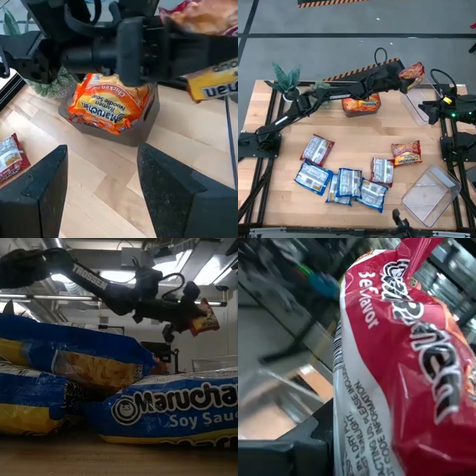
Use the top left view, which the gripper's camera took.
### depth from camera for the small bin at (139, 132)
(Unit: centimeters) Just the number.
42.3

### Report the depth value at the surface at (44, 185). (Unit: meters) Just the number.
0.062

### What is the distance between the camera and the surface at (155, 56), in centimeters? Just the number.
21.3

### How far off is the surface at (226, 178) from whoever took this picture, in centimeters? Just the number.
37.2

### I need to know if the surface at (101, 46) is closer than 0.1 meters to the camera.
Nope.

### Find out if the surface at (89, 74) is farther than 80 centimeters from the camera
Nope.

